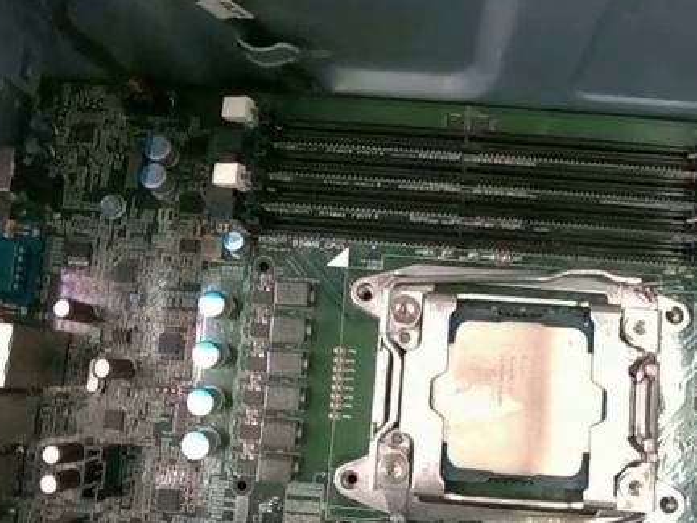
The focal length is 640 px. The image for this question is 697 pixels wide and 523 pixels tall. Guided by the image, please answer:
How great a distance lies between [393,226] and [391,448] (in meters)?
0.07

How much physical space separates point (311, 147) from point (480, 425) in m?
0.10

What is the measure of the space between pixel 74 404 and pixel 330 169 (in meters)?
0.10

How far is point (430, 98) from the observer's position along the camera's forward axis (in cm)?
20.7

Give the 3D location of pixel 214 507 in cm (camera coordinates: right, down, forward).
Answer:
(-3.9, 7.3, 18.9)

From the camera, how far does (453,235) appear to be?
0.634ft

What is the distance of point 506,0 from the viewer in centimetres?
15.4

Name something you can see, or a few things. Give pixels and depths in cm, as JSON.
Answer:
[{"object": "cpu", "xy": [514, 395], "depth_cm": 17.8}]

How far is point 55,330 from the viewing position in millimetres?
196

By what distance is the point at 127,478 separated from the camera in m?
0.19

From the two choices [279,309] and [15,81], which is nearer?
[15,81]

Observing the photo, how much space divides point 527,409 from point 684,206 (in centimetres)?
7.9

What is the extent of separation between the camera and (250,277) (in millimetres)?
200

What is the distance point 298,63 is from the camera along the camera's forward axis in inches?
7.82

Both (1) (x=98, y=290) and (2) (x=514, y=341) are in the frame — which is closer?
(2) (x=514, y=341)

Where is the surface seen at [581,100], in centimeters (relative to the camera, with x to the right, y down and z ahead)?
(7.2, -5.0, 19.4)

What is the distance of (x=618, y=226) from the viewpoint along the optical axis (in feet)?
0.62
